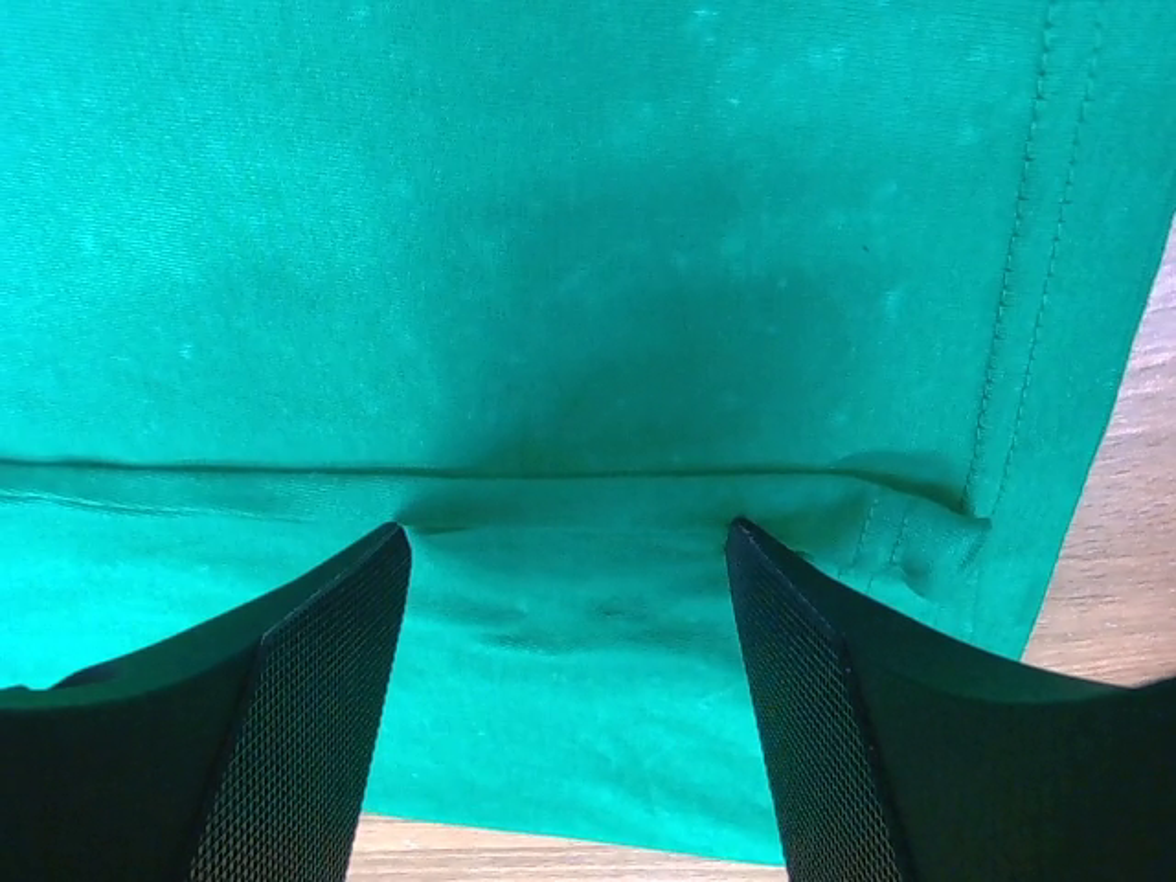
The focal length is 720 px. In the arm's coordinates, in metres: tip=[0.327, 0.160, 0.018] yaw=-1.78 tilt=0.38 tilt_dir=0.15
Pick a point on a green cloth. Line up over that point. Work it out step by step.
Green cloth: at (557, 285)
Where the gripper would land: (569, 520)
Gap right in the picture ~ 0.000 m
Gap up in the picture ~ 0.052 m
Picture right, in the arm's axes = (cos(yaw), sin(yaw)) = (cos(-1.78), sin(-1.78)) = (-0.208, -0.978)
Picture up, in the arm's axes = (-sin(yaw), cos(yaw)) = (0.978, -0.208)
Move = gap right * picture right + gap up * picture up = 0.000 * (-0.208, -0.978) + 0.052 * (0.978, -0.208) = (0.051, -0.011) m
Target = tip + move = (0.327, 0.160) + (0.051, -0.011) = (0.378, 0.149) m
Length of the move = sqrt(0.051**2 + (-0.011)**2) = 0.052 m
Lined up before the move (within 0.02 m)? 0.052 >= 0.02, so no
